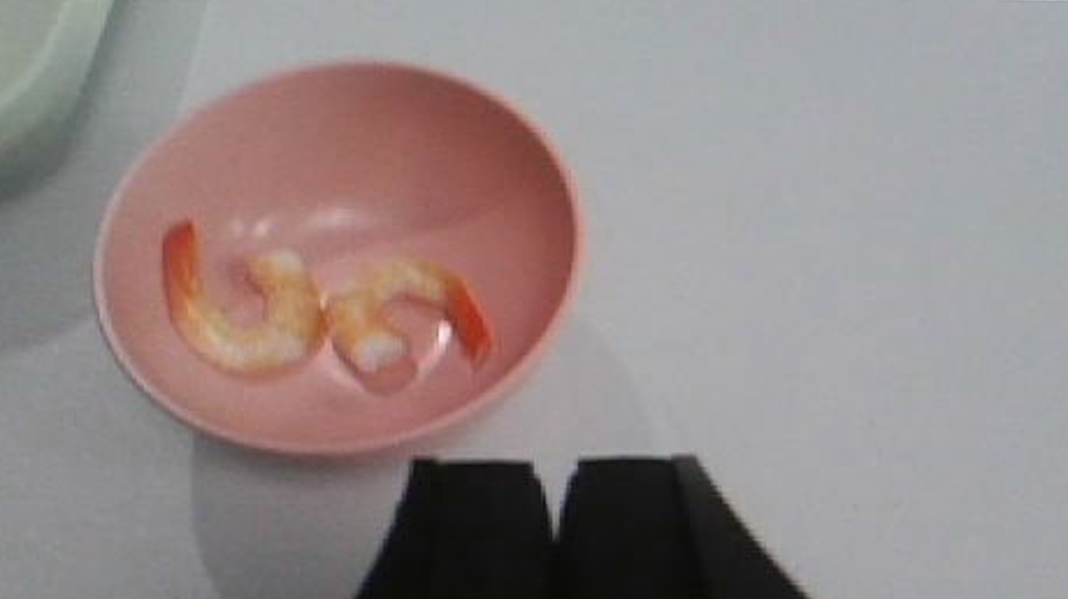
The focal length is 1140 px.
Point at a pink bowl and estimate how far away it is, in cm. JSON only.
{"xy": [347, 163], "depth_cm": 37.2}
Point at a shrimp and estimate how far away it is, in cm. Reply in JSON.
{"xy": [291, 326], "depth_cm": 35.2}
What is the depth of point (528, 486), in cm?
10.9
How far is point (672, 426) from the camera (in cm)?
35.3
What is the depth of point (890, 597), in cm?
32.4
